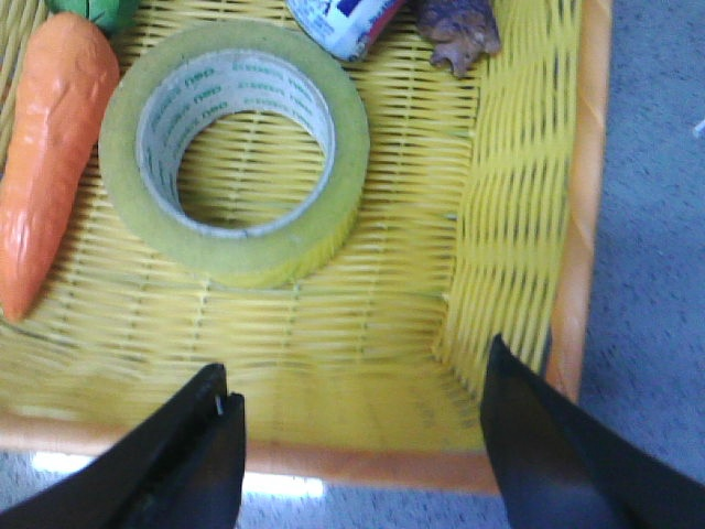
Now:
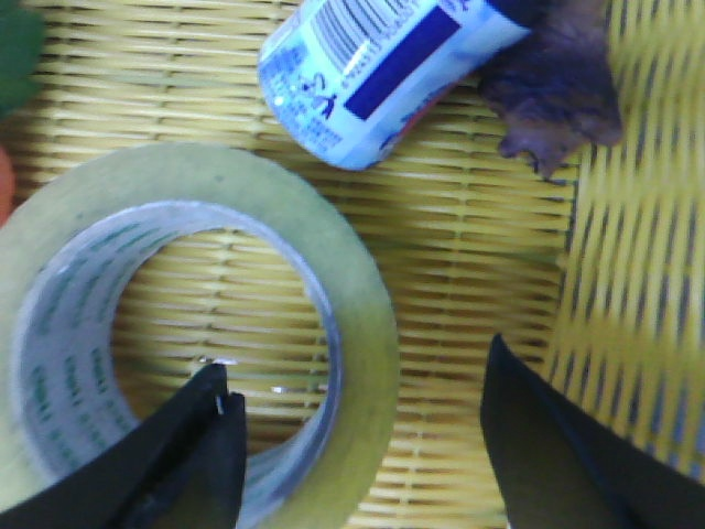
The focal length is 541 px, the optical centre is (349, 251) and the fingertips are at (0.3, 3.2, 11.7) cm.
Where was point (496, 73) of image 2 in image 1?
[424, 7]
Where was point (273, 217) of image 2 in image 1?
[295, 59]
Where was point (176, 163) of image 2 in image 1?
[239, 28]
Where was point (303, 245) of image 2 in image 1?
[312, 74]
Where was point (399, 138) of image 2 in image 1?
[368, 38]
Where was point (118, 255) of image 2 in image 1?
[193, 104]
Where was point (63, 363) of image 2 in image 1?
[158, 161]
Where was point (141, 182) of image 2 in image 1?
[219, 38]
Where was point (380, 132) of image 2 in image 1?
[357, 28]
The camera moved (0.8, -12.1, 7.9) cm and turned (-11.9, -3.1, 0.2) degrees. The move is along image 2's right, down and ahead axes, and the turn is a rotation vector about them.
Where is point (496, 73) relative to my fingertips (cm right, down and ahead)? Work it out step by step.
In image 1: (424, 7)
Lens distortion: small
With the camera's turn undone = (424, 7) rotated by (11.9, 3.1, -0.2) degrees = (465, -148)
Shift in y = -148 - 73 = -221 px
Pixels from centre = -148 - 251 = -399 px
Depth = (focal length * move down - pixels from centre * move ahead) / shift = (541 * (-12.1) - (-399) * 7.9) / (-221) = (-6546.1 - (-3152.1)) / (-221) = -3394 / (-221) = 15.4 cm
Right of the camera = (x - centre x) * depth / focal length = (496 - 349) * 15.4 / 541 = 4.2 cm
Down from the camera = (y - centre y) * depth / focal length = (73 - 251) * 15.4 / 541 = -5.1 cm
Offset = (right, down, depth) - fingertips = (4.2, -5.1, 15.4) - (0.3, 3.2, 11.7) = (3.9, -8.3, 3.7) cm
Between the fingers? no
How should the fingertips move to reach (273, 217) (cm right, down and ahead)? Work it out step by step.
In image 1: (295, 59)
Lens distortion: small
With the camera's turn undone = (295, 59) rotated by (11.9, 3.1, -0.2) degrees = (320, -78)
Shift in y = -78 - 217 = -295 px
Pixels from centre = -78 - 251 = -329 px
Depth = (focal length * move down - pixels from centre * move ahead) / shift = (541 * (-12.1) - (-329) * 7.9) / (-295) = (-6546.1 - (-2599.1)) / (-295) = -3947 / (-295) = 13.4 cm
Right of the camera = (x - centre x) * depth / focal length = (273 - 349) * 13.4 / 541 = -1.9 cm
Down from the camera = (y - centre y) * depth / focal length = (217 - 251) * 13.4 / 541 = -0.8 cm
Offset = (right, down, depth) - fingertips = (-1.9, -0.8, 13.4) - (0.3, 3.2, 11.7) = (-2.2, -4.0, 1.7) cm
Between the fingers? no
